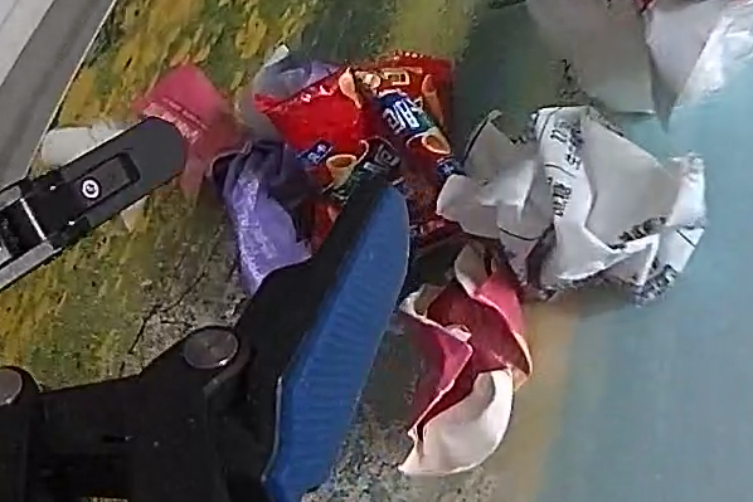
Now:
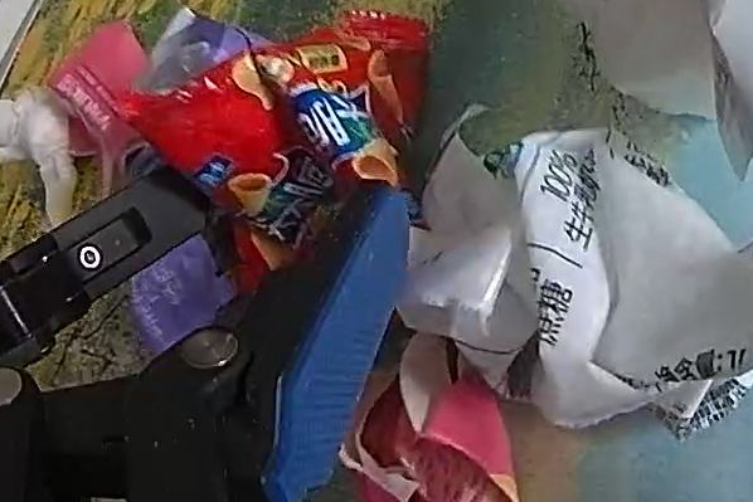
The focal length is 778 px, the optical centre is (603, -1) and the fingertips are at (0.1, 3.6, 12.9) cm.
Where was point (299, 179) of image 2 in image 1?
[375, 159]
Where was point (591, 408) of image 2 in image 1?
[583, 263]
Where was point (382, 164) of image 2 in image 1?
[439, 142]
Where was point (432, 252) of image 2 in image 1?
[479, 183]
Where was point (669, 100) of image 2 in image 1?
[623, 97]
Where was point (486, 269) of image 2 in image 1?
[519, 182]
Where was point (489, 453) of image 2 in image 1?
[514, 319]
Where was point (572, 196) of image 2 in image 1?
[568, 142]
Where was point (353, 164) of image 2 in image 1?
[421, 141]
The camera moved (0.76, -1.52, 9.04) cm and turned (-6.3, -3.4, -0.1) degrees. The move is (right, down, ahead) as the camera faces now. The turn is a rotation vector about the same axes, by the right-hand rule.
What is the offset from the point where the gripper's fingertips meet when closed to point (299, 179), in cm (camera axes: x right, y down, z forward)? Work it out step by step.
Match in image 1: (375, 159)
Lens distortion: significant, but it mostly cancels in the depth
Without the rotation = (375, 159) rotated by (6.3, 3.4, 0.1) degrees = (427, 69)
Disparity in x = 427 - 299 = 128 px
Pixels from centre = 427 - 603 = -176 px
Depth = (focal length * move right - pixels from centre * move ahead) / disparity = (778 * 0.76 - (-176) * 9.04) / 128 = (591.28 - (-1591.04)) / 128 = 2182.32 / 128 = 17.0 cm
Right of the camera ~ -7.2 cm
Down from the camera ~ 4.2 cm
Offset = (right, down, depth) - fingertips = (-7.2, 4.2, 17.0) - (0.1, 3.6, 12.9) = (-7.3, 0.6, 4.1) cm
Would the fingertips close on that exact spot? no
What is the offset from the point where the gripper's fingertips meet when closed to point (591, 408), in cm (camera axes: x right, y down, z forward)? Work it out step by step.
Match in image 1: (583, 263)
Lens distortion: too large to triangulate
Depth ~ 10.3 cm
Right of the camera ~ -0.2 cm
Down from the camera ~ 6.0 cm
Offset = (right, down, depth) - fingertips = (-0.2, 6.0, 10.3) - (0.1, 3.6, 12.9) = (-0.3, 2.4, -2.6) cm
Would the fingertips close on that exact spot? maybe
